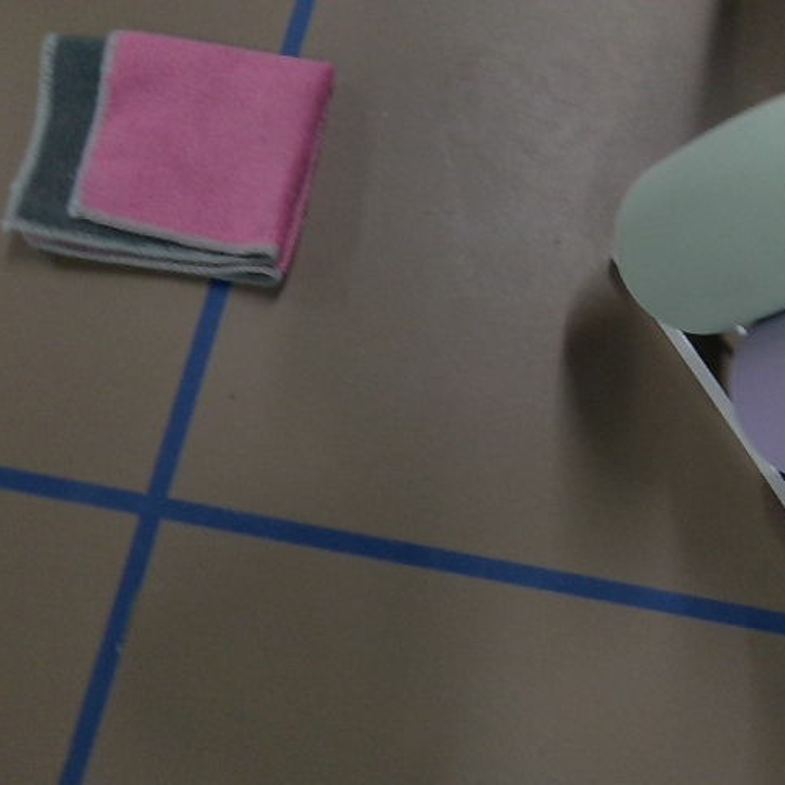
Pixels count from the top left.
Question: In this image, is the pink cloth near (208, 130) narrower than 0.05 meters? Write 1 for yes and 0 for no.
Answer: 0

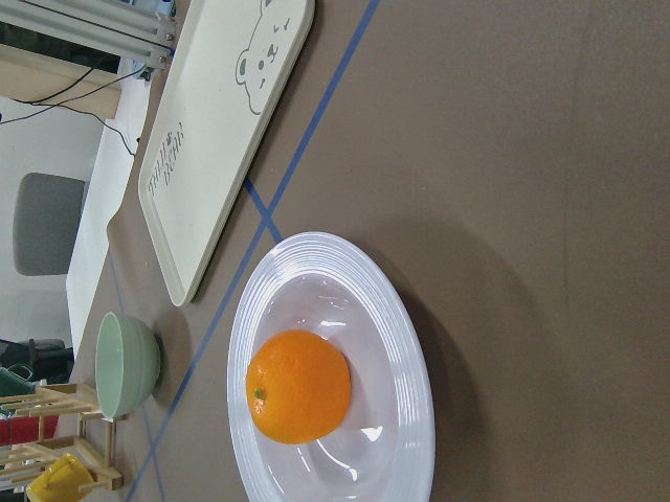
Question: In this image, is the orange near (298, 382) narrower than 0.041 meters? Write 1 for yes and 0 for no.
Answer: 0

